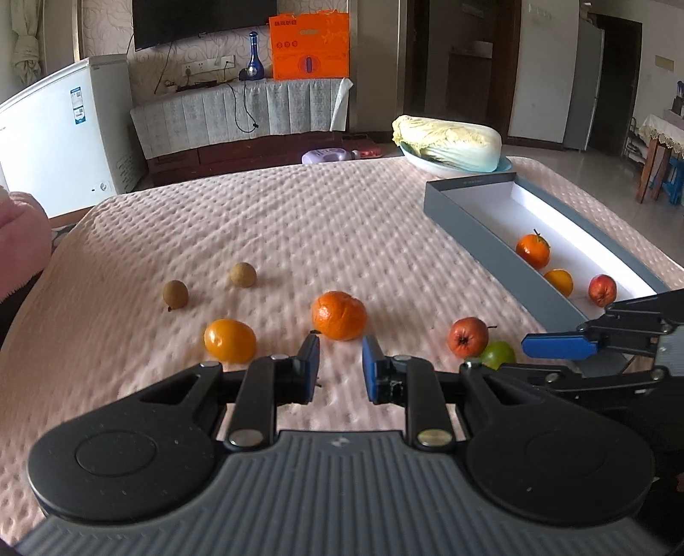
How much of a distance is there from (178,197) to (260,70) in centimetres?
158.9

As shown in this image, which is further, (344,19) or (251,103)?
(251,103)

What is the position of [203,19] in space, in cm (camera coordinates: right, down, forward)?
(-84.0, -150.7, 135.0)

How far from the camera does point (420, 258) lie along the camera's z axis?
1.057 feet

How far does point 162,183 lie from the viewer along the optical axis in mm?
1640

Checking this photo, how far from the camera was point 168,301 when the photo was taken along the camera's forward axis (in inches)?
10.02

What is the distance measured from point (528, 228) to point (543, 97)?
2818 millimetres

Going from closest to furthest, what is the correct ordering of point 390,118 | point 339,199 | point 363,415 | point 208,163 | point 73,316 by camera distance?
point 363,415 < point 73,316 < point 339,199 < point 208,163 < point 390,118

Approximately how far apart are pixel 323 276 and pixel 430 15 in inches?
144.34

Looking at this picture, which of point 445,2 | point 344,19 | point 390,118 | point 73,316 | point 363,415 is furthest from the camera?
point 445,2

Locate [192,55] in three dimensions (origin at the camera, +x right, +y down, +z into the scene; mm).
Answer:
(-956, -1353, 1536)

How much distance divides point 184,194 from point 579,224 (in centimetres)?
57.4

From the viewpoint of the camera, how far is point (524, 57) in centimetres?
190.3

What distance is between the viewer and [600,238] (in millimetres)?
301

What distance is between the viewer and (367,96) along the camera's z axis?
6.411 feet

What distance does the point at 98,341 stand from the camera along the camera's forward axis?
22.2cm

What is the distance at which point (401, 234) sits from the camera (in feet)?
1.18

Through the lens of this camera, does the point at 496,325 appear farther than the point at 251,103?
No

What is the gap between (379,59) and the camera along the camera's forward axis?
5.899ft

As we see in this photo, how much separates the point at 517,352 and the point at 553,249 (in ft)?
0.62

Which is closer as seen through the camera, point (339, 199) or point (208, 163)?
point (339, 199)

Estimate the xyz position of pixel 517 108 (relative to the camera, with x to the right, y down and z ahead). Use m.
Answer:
(1.514, -1.377, 2.211)

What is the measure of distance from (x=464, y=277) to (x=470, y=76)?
335.6 centimetres
